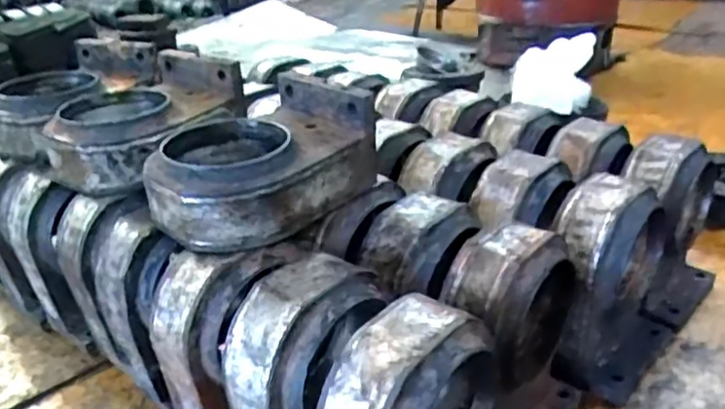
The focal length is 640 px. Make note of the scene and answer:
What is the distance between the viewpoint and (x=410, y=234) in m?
0.919

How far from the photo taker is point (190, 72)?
1205mm

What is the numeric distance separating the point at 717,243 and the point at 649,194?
27.27 inches

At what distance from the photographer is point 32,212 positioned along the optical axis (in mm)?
1071

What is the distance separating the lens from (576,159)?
1.267 m

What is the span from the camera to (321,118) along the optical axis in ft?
3.377

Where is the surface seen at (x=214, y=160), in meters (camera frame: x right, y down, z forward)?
(-0.236, -0.071, 1.014)

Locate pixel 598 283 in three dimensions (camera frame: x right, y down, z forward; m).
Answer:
(0.369, 0.124, 0.995)

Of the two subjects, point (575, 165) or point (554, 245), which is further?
point (575, 165)

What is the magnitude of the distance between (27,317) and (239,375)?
0.749 m

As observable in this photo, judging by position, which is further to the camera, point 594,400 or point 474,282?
point 594,400

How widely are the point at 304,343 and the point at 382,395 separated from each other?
139mm

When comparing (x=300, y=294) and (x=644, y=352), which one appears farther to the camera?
(x=644, y=352)

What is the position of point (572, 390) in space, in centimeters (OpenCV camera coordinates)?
(34.2, 30.3, 103.8)

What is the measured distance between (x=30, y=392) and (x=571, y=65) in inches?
71.71

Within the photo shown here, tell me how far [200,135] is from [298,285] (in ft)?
1.137

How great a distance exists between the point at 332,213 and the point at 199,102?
1.185ft

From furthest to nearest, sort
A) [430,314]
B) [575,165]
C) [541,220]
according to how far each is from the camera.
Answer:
[575,165], [541,220], [430,314]

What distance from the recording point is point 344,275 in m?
0.790

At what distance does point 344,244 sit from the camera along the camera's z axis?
1.006 metres

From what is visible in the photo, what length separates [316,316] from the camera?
735 millimetres

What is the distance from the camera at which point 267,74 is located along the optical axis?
1.996 m

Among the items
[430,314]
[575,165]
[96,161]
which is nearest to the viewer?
[430,314]
